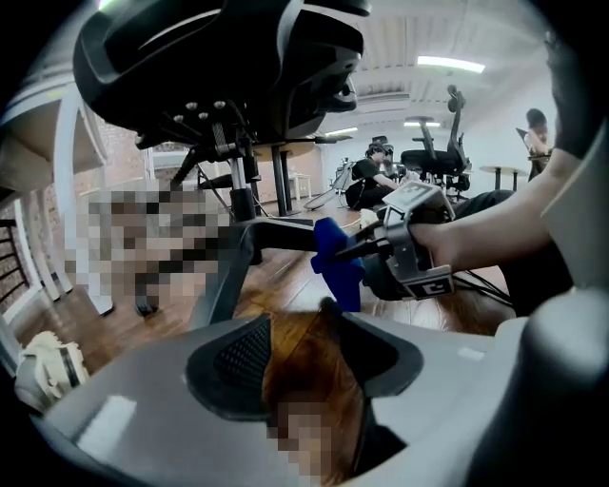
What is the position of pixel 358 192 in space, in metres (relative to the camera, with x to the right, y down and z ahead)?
(0.574, -0.545, 1.442)

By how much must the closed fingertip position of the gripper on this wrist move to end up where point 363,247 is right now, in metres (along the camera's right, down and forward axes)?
(0.080, -0.047, 0.095)

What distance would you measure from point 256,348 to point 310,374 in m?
0.13

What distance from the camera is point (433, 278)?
4.42 inches

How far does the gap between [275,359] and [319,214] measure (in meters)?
1.26

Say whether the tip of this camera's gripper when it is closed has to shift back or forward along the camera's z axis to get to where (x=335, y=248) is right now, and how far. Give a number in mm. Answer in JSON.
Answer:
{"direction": "forward", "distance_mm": 142}

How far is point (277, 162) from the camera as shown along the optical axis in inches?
50.47

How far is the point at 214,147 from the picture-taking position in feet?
0.65

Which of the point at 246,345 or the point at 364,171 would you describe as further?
the point at 364,171

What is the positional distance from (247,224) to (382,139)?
3354mm

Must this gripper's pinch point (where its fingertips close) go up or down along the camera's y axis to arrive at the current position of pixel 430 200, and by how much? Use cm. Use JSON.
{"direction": "up", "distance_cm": 10.9}

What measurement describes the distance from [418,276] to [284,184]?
175.4 cm

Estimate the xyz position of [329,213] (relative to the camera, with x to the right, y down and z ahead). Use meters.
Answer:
(0.239, -0.285, 1.347)

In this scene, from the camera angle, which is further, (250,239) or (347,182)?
(347,182)

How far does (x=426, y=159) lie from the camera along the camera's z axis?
33.06 inches

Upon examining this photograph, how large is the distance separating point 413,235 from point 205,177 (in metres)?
1.19

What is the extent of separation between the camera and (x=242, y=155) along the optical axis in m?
0.24

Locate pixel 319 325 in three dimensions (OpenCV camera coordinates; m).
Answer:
(0.025, 0.145, 0.230)

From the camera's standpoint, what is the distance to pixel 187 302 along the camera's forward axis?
0.945ft

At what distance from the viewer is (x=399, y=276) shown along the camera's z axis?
0.467 ft

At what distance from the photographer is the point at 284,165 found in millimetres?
1596

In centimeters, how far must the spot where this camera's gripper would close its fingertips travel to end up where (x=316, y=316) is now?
16.5

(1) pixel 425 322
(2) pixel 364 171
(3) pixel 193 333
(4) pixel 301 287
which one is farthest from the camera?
(2) pixel 364 171

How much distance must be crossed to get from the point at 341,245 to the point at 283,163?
5.523 ft

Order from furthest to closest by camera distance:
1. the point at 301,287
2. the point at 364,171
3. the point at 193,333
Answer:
the point at 364,171, the point at 301,287, the point at 193,333

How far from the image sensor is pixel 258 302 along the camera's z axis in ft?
0.97

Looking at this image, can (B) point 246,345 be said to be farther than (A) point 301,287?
No
